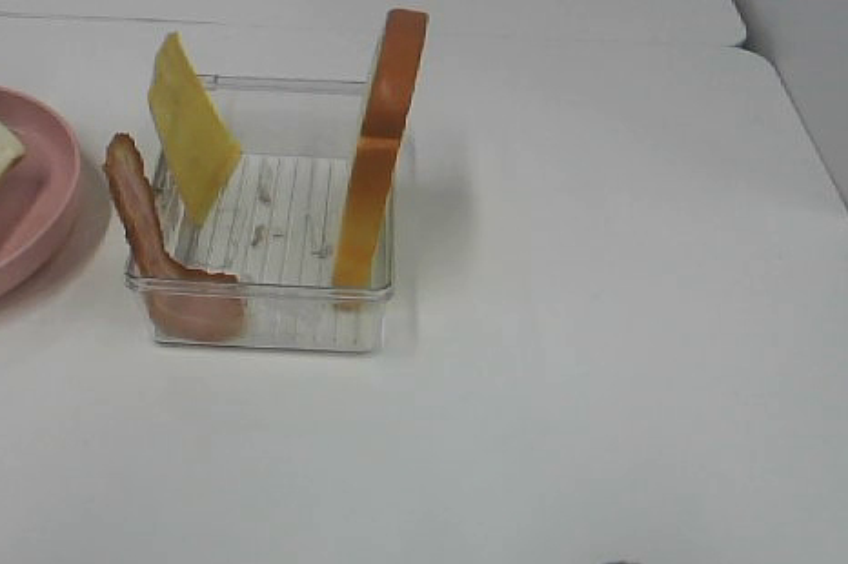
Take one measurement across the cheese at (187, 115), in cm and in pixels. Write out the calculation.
Actual size ≈ 8.8 cm
Edges: (161, 47), (218, 193)
Apparent size = √((218 − 161)² + (193 − 47)²) = 157 px
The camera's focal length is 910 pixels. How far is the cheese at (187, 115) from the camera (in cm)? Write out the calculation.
Depth = focal length × actual size ÷ apparent size = 910 × 8.8 ÷ 157 = 51.0 cm
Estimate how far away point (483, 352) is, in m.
0.478
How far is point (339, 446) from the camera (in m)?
0.437
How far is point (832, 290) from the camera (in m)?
0.508
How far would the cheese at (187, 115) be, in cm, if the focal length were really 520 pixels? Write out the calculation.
Depth = focal length × actual size ÷ apparent size = 520 × 8.8 ÷ 157 = 29.1 cm
